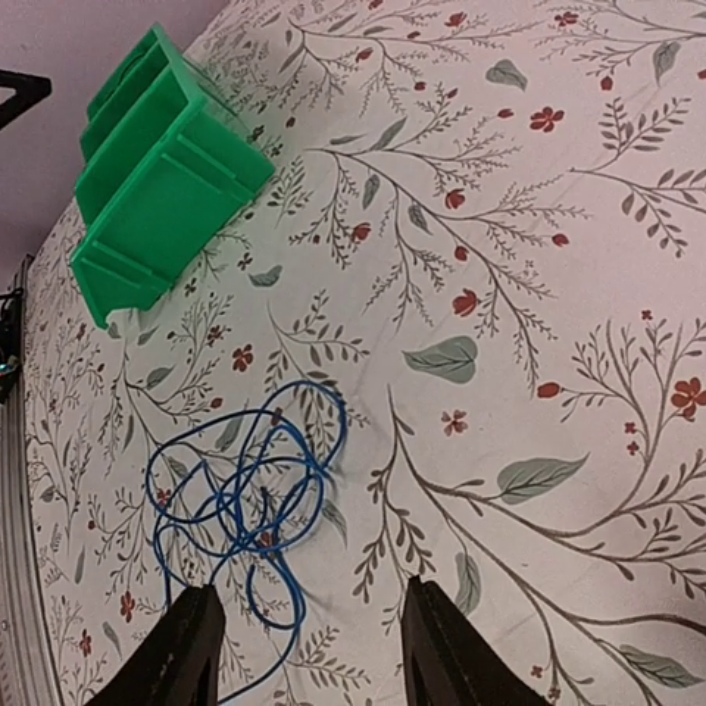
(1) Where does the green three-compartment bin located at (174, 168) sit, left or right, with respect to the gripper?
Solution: Left
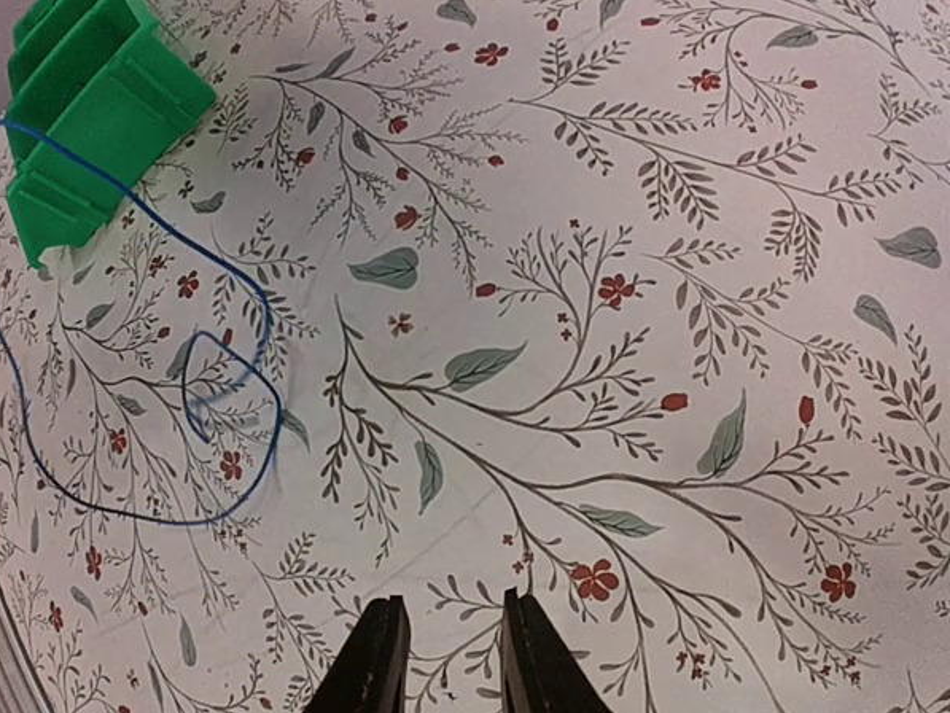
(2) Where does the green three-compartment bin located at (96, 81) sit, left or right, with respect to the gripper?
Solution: Left
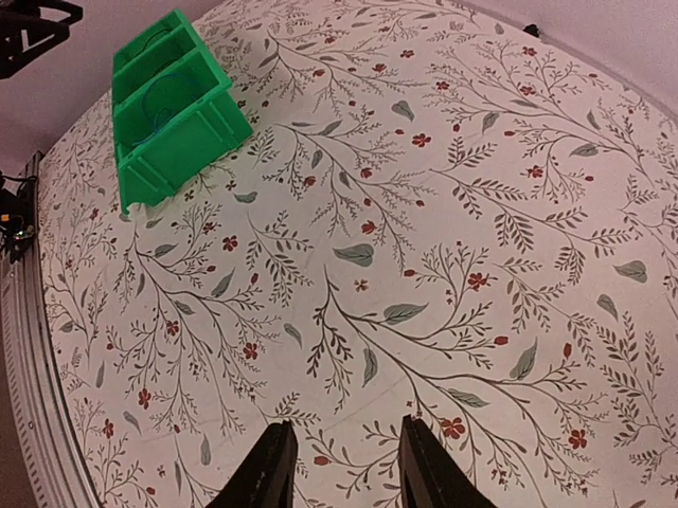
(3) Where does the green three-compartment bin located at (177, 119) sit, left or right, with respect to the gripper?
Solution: Left
